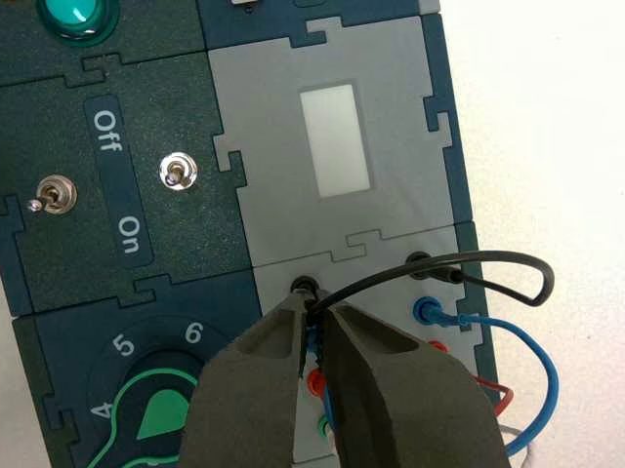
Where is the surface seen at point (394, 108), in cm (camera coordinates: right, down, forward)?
(3.8, -5.9, 19.7)

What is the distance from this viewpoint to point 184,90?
0.180 metres

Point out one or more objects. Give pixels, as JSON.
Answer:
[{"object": "black wire", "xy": [499, 258]}]

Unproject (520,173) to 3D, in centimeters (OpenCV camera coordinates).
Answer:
(14.7, -4.3, 30.1)

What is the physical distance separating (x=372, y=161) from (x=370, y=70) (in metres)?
0.042

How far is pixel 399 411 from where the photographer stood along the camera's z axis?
0.072 meters

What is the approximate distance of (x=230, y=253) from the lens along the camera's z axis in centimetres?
19.0

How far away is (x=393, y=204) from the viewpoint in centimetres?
20.0

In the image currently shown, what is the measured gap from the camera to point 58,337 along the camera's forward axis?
0.179 metres

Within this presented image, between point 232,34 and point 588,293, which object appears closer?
point 232,34

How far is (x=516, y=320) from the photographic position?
311 mm

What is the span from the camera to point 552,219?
30.8 centimetres

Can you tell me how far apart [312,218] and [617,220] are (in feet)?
0.835

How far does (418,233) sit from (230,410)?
151 millimetres

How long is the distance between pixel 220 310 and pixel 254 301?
0.016m

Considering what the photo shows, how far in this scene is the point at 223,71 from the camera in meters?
0.182

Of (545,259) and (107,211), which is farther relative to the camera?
(545,259)

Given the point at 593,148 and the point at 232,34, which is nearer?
the point at 232,34
